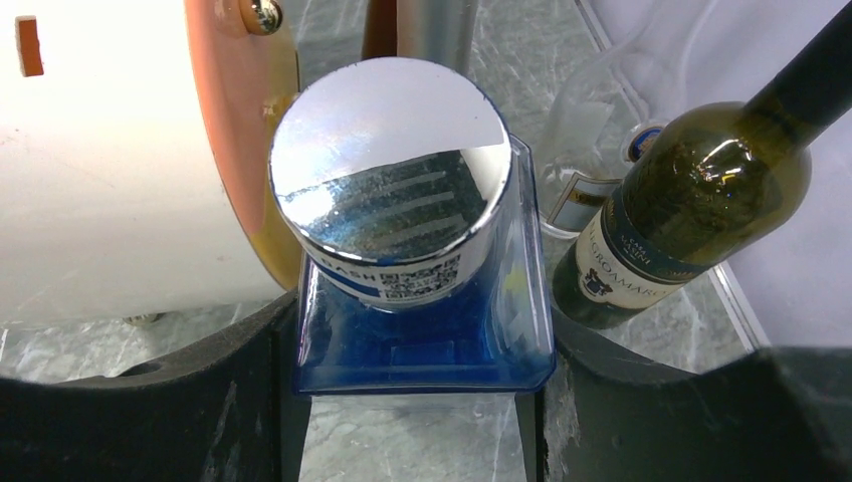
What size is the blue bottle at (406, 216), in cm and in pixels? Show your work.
Real span ≈ 6.8 cm
Opposite edges: (388, 57), (427, 390)
Span in the image = sqrt((427 - 388)^2 + (390 - 57)^2) = 335 px
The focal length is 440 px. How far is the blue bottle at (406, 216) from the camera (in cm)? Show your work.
Distance = focal length * real span / span in the image = 440 * 6.8 / 335 = 8.9 cm
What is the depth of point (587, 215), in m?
0.356
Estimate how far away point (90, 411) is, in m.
0.047
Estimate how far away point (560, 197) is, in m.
0.354
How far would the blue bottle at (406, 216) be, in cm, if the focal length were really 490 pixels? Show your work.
Distance = focal length * real span / span in the image = 490 * 6.8 / 335 = 9.9 cm
